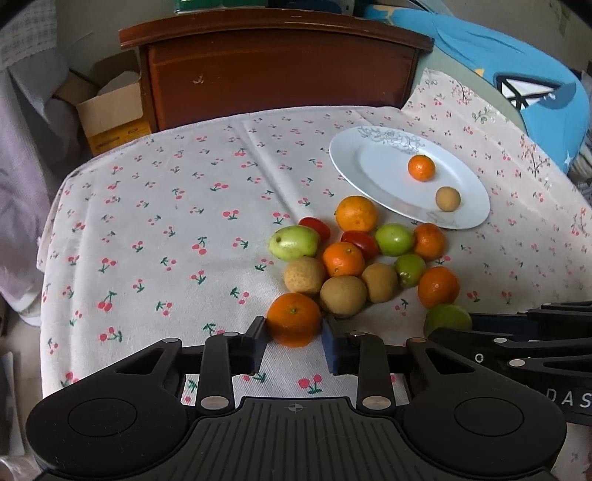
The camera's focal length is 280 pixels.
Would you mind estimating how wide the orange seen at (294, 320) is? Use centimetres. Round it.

3 cm

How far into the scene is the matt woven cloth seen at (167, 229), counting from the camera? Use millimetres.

219 mm

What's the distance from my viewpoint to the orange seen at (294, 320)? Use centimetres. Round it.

15 cm

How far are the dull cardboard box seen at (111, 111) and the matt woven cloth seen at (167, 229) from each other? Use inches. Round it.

13 in

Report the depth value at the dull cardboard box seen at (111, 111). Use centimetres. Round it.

35 cm

